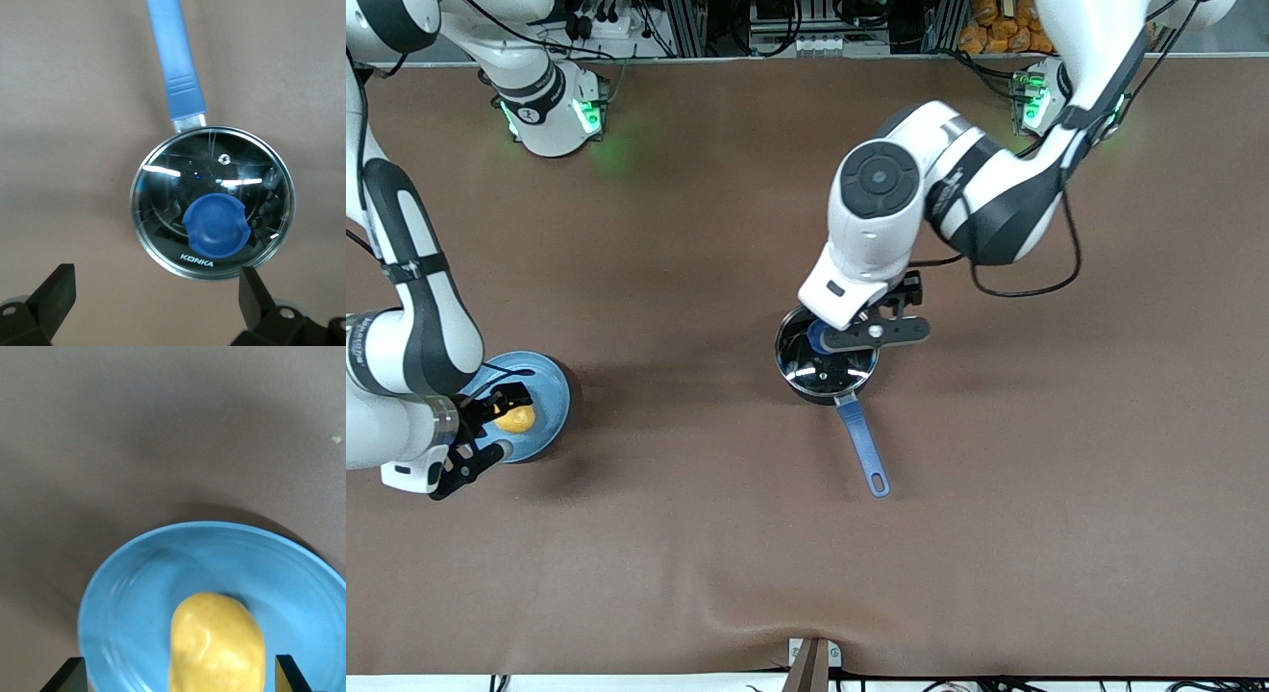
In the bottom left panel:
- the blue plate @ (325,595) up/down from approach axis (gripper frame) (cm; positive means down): -2.7
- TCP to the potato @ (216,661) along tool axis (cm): 1.0
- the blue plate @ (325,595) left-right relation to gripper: right
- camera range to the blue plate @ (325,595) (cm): 19.3
